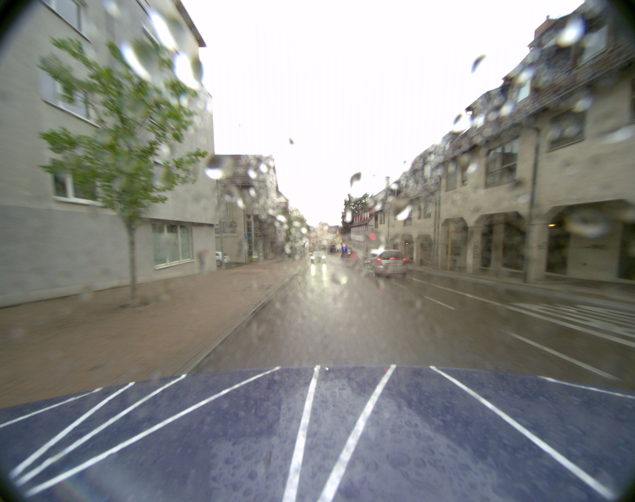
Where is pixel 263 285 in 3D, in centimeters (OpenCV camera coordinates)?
(-264, 151, 1070)

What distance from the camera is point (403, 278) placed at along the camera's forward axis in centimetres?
1133

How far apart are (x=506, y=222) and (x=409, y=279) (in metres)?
8.34

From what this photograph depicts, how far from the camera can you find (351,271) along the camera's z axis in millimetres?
16740

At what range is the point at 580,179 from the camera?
763 cm

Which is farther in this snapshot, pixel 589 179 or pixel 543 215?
pixel 543 215

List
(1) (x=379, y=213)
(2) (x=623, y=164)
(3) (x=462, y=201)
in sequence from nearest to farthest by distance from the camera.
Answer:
(2) (x=623, y=164)
(3) (x=462, y=201)
(1) (x=379, y=213)

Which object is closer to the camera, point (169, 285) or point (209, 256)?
point (169, 285)

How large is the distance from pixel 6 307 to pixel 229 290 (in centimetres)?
542

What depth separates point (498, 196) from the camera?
1102 cm

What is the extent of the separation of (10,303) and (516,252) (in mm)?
20949

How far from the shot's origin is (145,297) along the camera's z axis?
293 inches

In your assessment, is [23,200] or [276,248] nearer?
[23,200]

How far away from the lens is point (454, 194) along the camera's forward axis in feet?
47.7

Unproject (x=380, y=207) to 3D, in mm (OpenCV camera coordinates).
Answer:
(8446, -6221, 30356)

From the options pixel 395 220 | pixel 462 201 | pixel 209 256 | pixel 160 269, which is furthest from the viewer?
pixel 395 220

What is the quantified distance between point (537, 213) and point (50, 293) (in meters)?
17.0

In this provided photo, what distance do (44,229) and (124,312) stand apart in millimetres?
3441

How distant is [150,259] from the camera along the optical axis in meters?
10.1

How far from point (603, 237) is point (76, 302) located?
19.5m

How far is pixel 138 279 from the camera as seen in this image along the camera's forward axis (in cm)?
943

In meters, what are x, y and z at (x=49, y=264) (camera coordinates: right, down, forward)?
(-7.64, 0.30, 6.32)

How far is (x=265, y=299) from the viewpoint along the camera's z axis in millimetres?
7635
